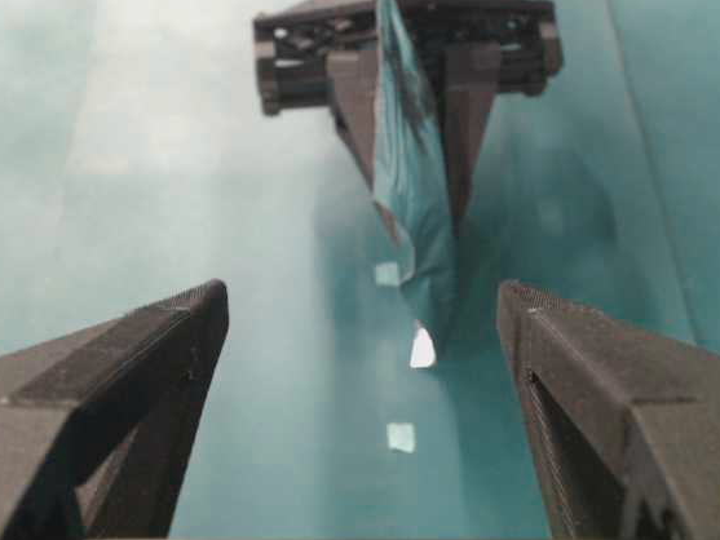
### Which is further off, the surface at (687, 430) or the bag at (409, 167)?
Probably the bag at (409, 167).

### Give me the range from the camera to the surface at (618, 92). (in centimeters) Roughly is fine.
About 48 centimeters.

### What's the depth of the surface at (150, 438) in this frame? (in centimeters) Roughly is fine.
13 centimeters from the camera.

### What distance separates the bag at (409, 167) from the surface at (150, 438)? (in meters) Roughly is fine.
Just about 0.18 meters.

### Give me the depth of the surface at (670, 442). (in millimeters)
Its depth is about 81 millimeters.

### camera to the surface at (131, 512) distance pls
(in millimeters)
Roughly 119 millimeters from the viewpoint.

